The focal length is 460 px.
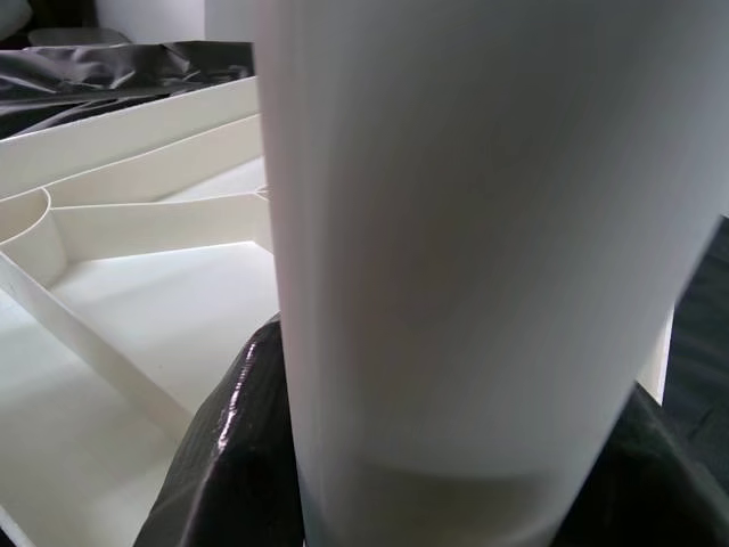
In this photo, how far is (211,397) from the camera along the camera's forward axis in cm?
6.5

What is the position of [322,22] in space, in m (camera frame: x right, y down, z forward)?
(-0.004, -0.025, 0.047)

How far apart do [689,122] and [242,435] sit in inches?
2.42

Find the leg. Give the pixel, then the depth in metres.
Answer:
(456, 227), 0.051 metres

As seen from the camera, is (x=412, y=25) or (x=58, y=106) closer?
(x=412, y=25)

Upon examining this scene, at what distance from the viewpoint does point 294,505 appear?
6.1 centimetres

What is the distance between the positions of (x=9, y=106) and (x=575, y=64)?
39.1 cm

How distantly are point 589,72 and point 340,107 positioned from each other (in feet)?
0.082

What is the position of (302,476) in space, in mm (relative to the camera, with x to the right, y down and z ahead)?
(-8, 28, 62)

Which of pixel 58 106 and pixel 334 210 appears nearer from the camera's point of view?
pixel 334 210

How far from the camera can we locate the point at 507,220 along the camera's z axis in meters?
0.051

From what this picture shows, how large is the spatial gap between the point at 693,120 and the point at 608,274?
1.8 centimetres

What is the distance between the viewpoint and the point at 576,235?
0.051m

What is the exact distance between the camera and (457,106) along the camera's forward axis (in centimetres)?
4.6

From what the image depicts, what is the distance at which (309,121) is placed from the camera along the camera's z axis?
52mm

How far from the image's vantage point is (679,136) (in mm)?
48

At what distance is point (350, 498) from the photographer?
0.057 metres
